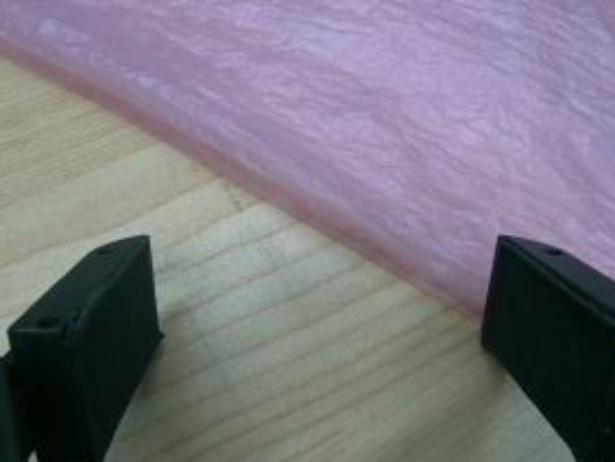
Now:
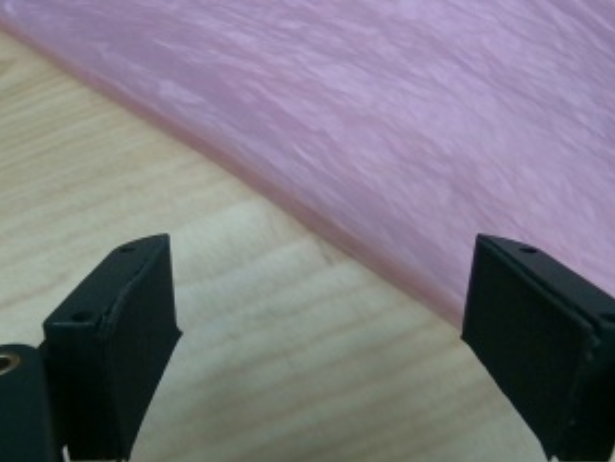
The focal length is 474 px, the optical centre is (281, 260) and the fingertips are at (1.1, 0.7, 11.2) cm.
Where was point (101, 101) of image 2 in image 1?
out of view
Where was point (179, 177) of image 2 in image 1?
[71, 128]
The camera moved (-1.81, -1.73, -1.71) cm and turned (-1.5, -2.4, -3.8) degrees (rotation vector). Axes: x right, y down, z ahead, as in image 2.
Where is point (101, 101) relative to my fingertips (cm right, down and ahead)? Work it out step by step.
Match in image 1: out of view, so can't triangulate
Estimated depth ≈ 16.2 cm
Right of the camera = (x − centre x) × depth / focal length = (101 − 281) × 16.2 / 474 = -6.2 cm
Down from the camera = (y − centre y) × depth / focal length = (101 − 260) × 16.2 / 474 = -5.4 cm
Offset = (right, down, depth) − fingertips = (-6.2, -5.4, 16.2) − (1.1, 0.7, 11.2) = (-7.3, -6.1, 5.0) cm
Between the fingers? no
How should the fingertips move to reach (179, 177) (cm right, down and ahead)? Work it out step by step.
Match in image 1: (71, 128)
Lens distortion: small
Without the rotation = (71, 128) rotated by (1.5, 2.4, 3.8) degrees = (102, 104)
Shift in x = 102 − 179 = -77 px
Pixels from centre = 102 − 281 = -179 px
Depth = (focal length × move right − pixels from centre × move ahead) / shift = (474 × (-1.81) − (-179) × (-1.71)) / (-77) = (-857.94 − 306.09) / (-77) = -1164.03 / (-77) = 15.1 cm
Right of the camera = (x − centre x) × depth / focal length = (179 − 281) × 15.1 / 474 = -3.2 cm
Down from the camera = (y − centre y) × depth / focal length = (177 − 260) × 15.1 / 474 = -2.6 cm
Offset = (right, down, depth) − fingertips = (-3.2, -2.6, 15.1) − (1.1, 0.7, 11.2) = (-4.3, -3.3, 3.9) cm
Between the fingers? no
